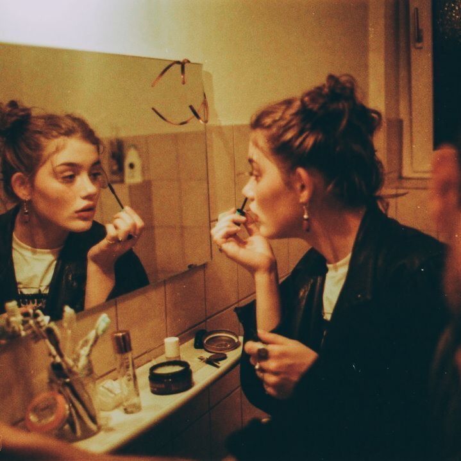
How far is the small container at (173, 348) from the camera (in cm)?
111.6
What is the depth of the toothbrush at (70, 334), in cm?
89.6
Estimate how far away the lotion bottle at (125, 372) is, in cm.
95.9
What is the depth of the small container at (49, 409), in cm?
83.8
